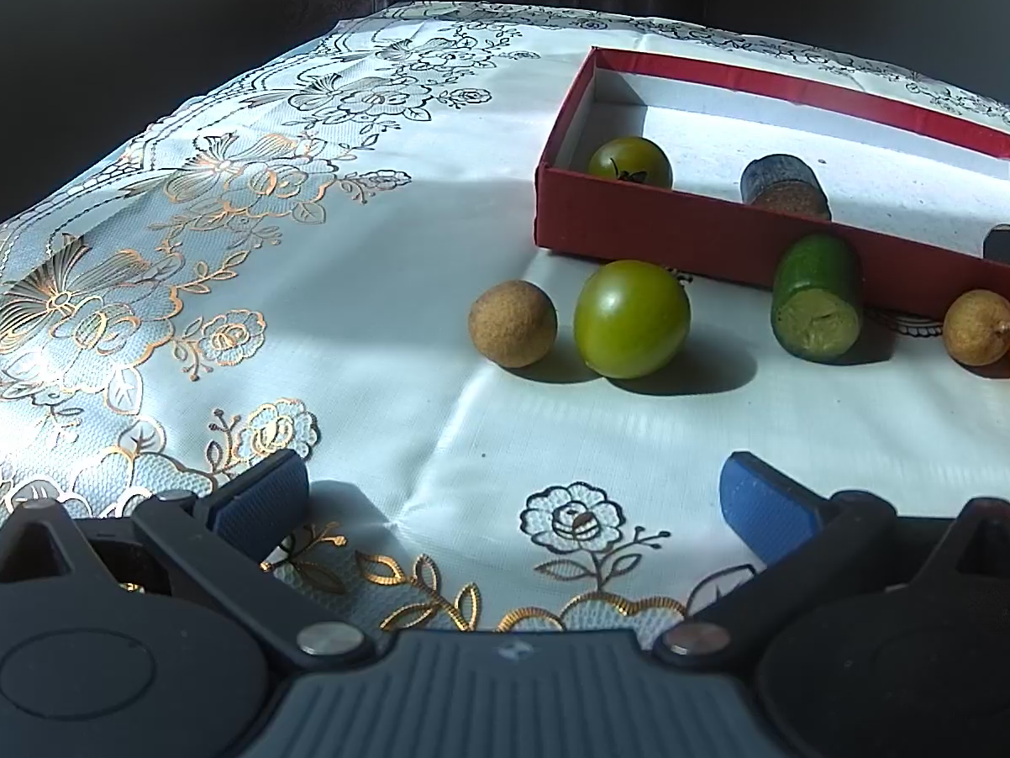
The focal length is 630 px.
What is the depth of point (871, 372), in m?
0.186
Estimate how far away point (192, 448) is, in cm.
15.3
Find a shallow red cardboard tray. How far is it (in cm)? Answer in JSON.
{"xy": [590, 217], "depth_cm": 22.0}
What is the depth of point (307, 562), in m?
0.130
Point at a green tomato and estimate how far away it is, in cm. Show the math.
Location: (632, 312)
Edges: (632, 260), (632, 378)
Apparent span = 378 - 260 = 118 px
Real span ≈ 3.3 cm
Distance = focal length × real span / apparent span = 630 × 3.3 / 118 = 17.6 cm
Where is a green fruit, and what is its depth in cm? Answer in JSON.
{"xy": [818, 278], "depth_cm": 18.1}
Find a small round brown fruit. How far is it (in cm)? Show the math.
Location: (511, 323)
Edges: (473, 344), (553, 305)
Apparent span = √((553 - 473)² + (344 - 305)²) = 89 px
Real span ≈ 2.5 cm
Distance = focal length × real span / apparent span = 630 × 2.5 / 89 = 17.7 cm
